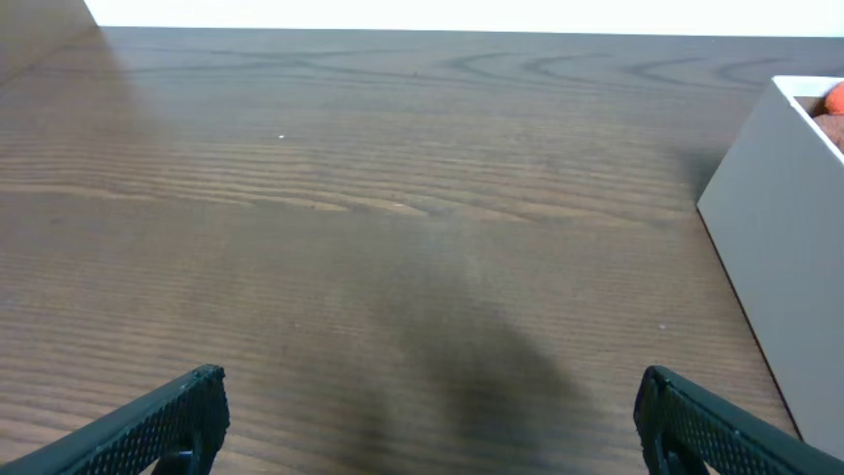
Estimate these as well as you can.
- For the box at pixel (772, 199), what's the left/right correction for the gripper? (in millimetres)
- Right 191 mm
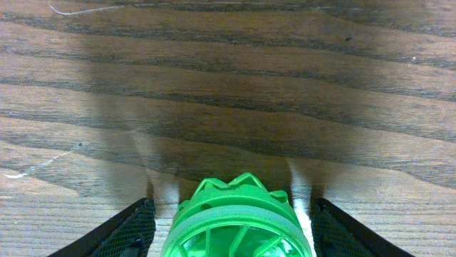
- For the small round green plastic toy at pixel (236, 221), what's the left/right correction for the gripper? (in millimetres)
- Right 3 mm
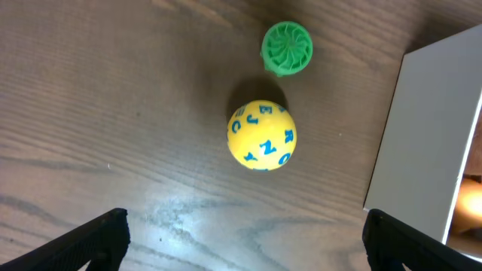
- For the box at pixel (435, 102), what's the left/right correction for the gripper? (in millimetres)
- Right 175 mm
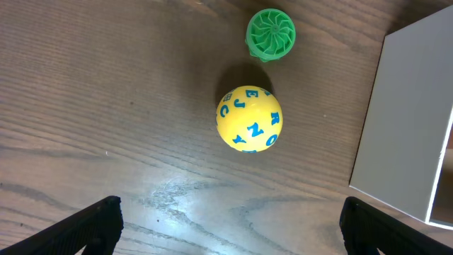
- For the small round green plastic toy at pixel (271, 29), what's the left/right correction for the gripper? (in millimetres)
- Right 44 mm
